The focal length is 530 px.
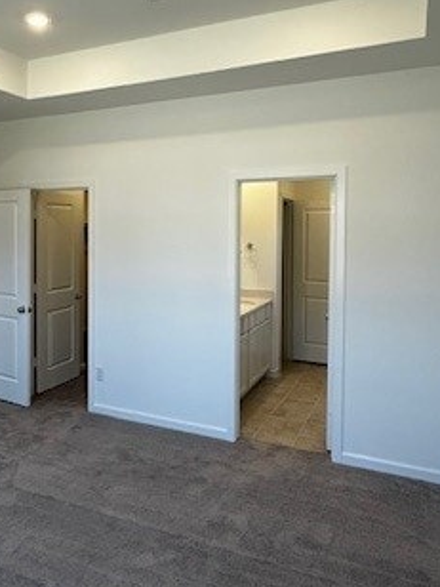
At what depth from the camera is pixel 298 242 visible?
297 inches

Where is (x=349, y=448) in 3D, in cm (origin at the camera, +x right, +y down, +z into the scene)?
(89, 110, 425)

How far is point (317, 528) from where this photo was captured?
3363mm

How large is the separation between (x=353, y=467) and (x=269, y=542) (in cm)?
124

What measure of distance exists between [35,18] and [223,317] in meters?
2.66

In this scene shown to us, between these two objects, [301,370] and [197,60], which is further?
[301,370]

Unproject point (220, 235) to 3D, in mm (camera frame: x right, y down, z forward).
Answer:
(-28, -496, 4407)

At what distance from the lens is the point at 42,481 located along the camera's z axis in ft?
11.8

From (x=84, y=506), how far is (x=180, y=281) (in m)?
1.94

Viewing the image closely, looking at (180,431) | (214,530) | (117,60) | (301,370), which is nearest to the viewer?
(214,530)

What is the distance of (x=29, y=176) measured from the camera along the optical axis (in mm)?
4928

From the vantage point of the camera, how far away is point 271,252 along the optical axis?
259 inches

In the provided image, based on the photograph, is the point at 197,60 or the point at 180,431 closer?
the point at 197,60

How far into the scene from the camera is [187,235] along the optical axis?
450 cm

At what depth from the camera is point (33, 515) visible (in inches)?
125

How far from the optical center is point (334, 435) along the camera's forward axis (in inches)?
168

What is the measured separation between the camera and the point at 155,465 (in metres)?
3.99

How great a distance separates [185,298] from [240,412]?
134cm

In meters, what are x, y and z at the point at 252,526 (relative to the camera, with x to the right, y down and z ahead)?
(0.15, 1.33, 3.32)

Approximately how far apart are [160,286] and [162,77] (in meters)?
1.77

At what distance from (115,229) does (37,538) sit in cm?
261

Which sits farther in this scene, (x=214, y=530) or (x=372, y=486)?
(x=372, y=486)

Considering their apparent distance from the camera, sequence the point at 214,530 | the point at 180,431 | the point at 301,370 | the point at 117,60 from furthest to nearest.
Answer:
the point at 301,370 → the point at 180,431 → the point at 117,60 → the point at 214,530
